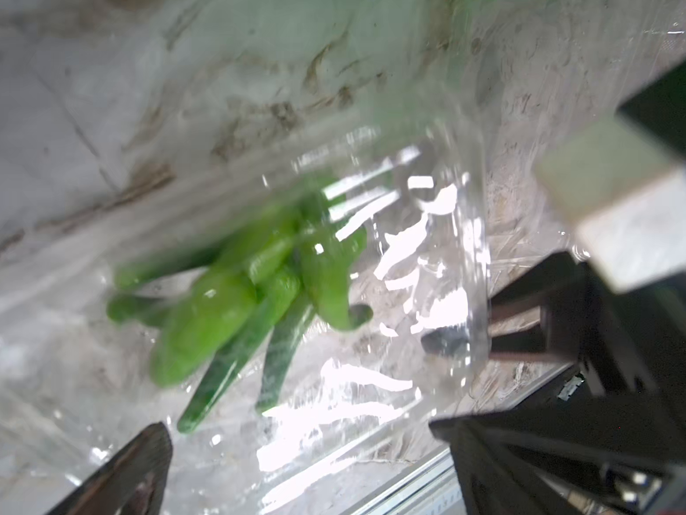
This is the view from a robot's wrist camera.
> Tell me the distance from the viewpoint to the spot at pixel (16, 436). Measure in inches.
Roughly 5.0 in
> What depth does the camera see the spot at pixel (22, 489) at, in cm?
Roughly 13.5 cm
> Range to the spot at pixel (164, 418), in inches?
Roughly 6.4 in
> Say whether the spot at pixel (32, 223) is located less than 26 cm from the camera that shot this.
Yep
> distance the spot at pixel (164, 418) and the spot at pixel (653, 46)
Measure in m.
Roughly 0.451 m
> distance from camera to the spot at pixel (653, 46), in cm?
Roughly 27.6 cm
